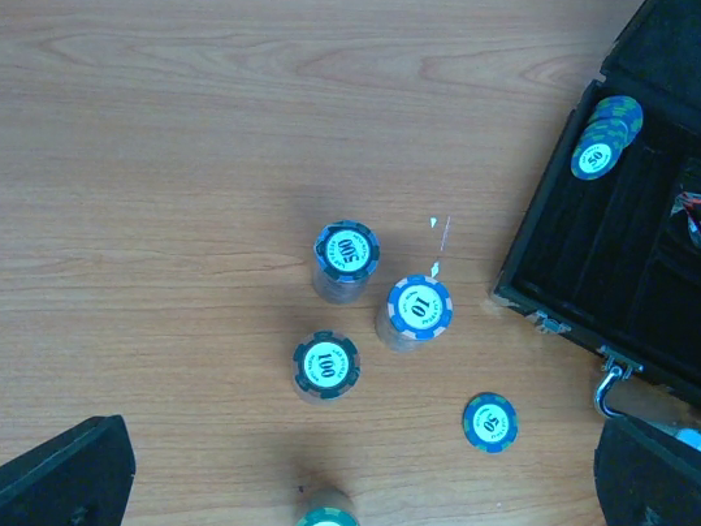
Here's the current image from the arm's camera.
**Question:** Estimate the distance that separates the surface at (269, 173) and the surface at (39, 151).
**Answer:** Around 17.4 centimetres

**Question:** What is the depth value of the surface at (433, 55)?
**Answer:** Around 44.2 centimetres

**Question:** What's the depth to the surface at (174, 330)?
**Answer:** Around 35.9 centimetres

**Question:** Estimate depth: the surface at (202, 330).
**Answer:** Around 36.0 centimetres

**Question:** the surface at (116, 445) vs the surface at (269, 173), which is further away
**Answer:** The surface at (269, 173)

